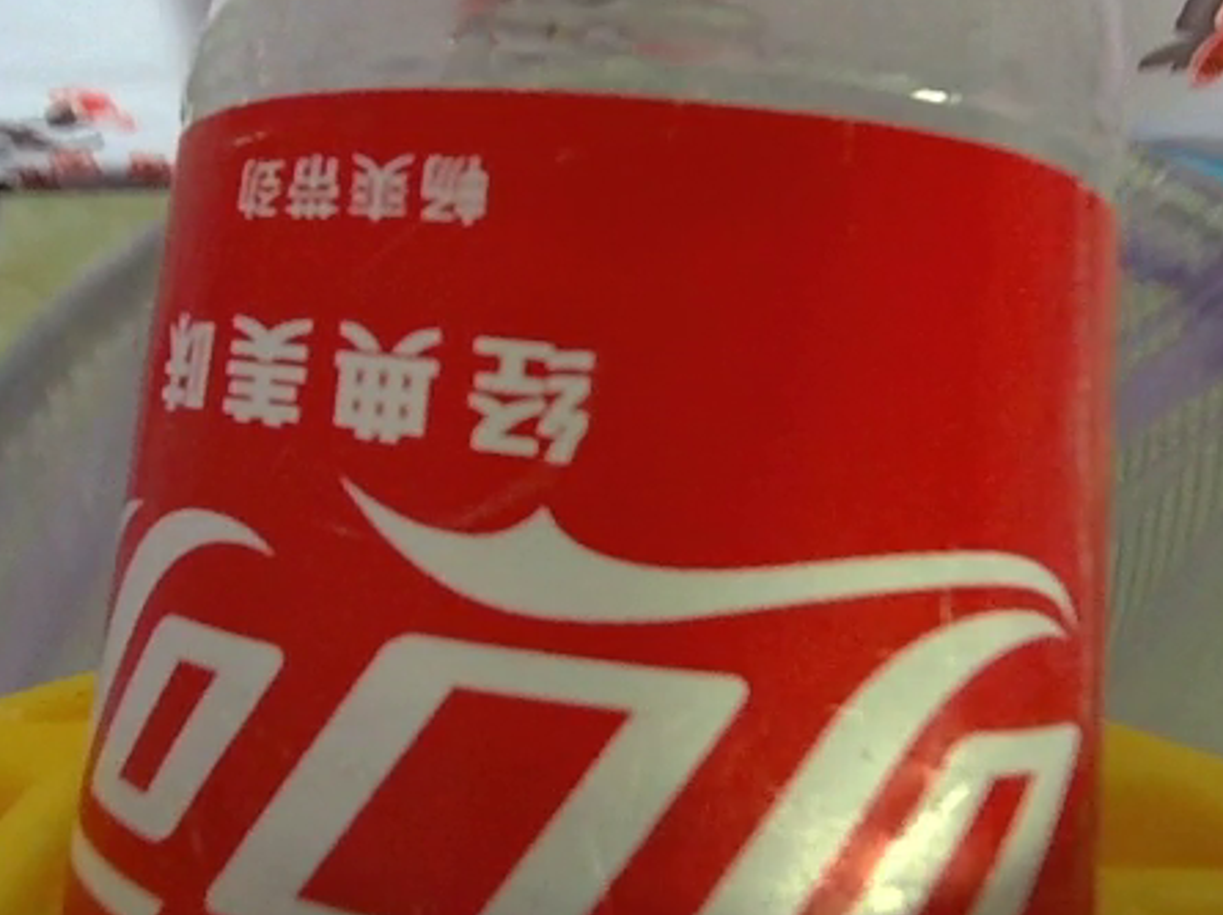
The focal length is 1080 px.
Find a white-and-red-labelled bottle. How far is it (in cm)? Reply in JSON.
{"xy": [611, 575], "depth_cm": 5.2}
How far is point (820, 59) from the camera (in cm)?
6.1
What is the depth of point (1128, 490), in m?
0.21
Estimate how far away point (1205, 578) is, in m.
0.20
